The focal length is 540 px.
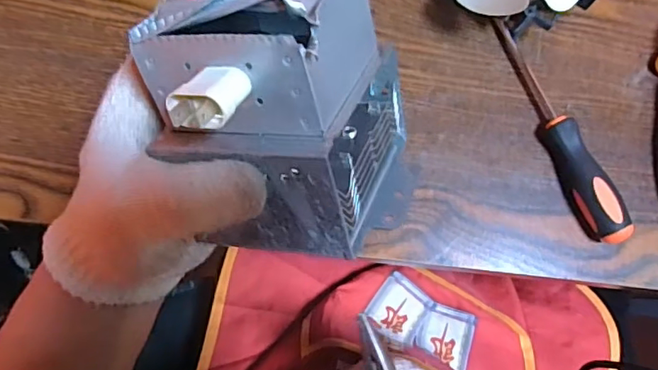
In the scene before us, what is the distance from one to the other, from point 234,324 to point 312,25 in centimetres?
43.8

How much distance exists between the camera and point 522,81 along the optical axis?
1.303 feet

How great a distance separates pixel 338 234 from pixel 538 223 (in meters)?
0.220

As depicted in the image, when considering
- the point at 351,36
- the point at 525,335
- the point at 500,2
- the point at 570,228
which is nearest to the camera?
the point at 351,36

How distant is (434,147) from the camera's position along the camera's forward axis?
1.288 ft

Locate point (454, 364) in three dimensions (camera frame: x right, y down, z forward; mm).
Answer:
(139, 198, 572)

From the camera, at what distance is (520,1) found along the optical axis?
0.334 m

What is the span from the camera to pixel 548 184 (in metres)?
0.385

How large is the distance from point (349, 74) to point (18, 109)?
28.1 centimetres

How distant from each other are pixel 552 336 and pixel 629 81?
1.087ft

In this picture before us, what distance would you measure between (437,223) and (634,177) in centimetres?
15.3

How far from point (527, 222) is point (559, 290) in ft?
1.045

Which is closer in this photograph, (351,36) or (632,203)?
(351,36)

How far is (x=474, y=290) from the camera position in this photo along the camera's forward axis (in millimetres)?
612

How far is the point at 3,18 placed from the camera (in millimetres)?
409

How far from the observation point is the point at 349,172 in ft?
0.732

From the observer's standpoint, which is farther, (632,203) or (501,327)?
(501,327)

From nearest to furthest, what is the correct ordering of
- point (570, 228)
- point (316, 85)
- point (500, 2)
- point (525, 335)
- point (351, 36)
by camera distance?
point (316, 85) → point (351, 36) → point (500, 2) → point (570, 228) → point (525, 335)

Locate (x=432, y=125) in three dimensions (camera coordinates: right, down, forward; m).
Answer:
(0.078, -0.043, 0.396)

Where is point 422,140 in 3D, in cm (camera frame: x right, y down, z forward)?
(7.0, -3.2, 39.4)

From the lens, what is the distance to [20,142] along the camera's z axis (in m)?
0.393

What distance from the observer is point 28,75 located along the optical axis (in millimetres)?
399

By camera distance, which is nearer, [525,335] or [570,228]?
[570,228]
